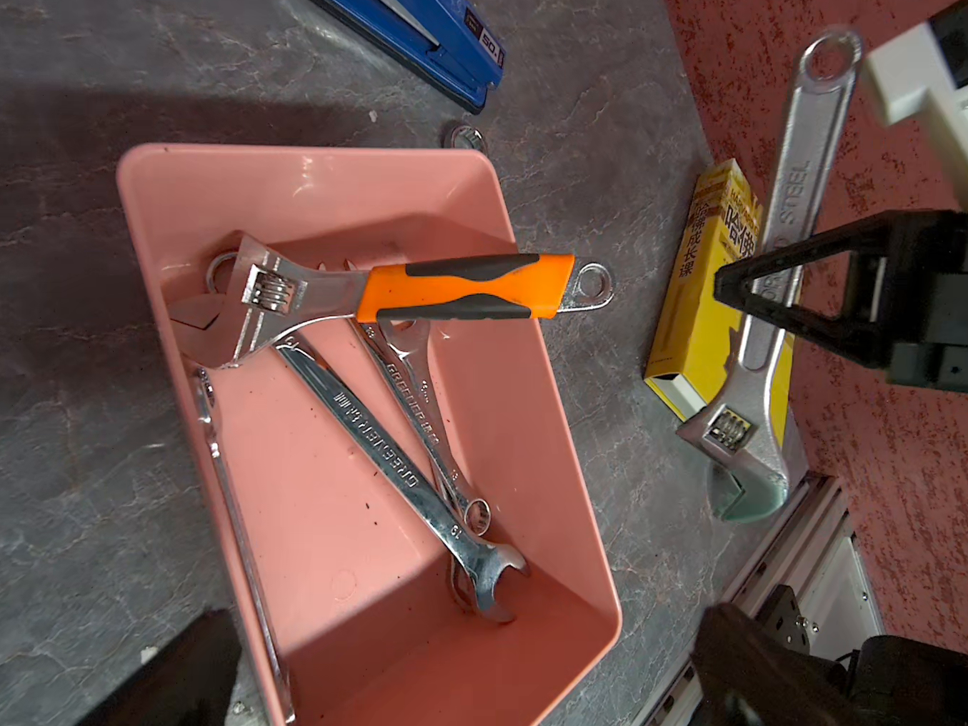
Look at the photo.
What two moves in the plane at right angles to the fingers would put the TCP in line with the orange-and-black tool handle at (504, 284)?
Right by 1.6 centimeters; up by 1.6 centimeters
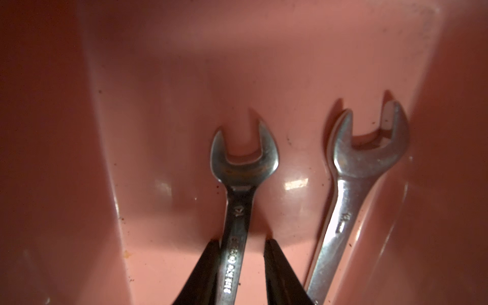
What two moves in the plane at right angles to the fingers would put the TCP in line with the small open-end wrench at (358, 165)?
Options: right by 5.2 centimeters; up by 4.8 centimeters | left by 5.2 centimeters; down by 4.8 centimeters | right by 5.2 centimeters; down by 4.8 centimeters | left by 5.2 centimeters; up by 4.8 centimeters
right by 5.2 centimeters; up by 4.8 centimeters
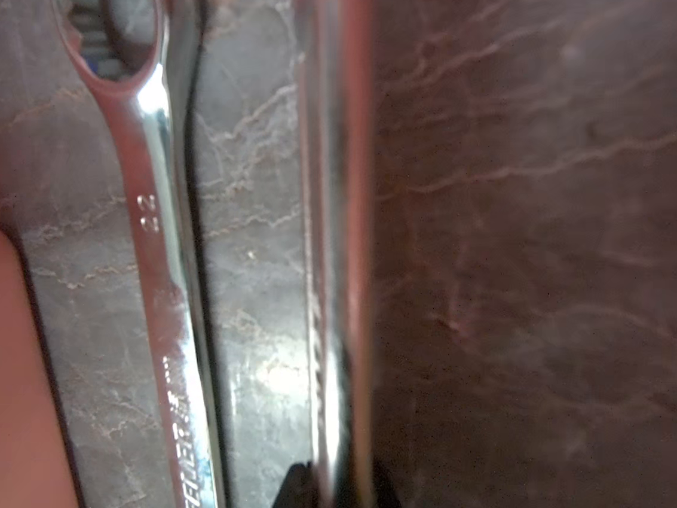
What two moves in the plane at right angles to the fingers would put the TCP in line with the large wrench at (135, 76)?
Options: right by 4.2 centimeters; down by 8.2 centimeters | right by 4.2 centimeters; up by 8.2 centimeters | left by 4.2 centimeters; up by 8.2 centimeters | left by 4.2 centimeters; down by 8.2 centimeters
left by 4.2 centimeters; up by 8.2 centimeters
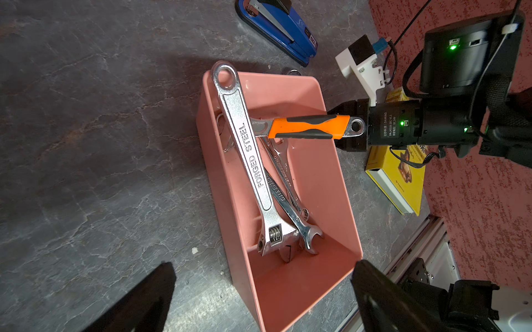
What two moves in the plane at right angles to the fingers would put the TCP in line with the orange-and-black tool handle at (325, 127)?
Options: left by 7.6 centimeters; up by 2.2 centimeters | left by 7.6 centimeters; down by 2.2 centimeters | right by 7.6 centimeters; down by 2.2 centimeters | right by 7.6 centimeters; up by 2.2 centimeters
right by 7.6 centimeters; up by 2.2 centimeters
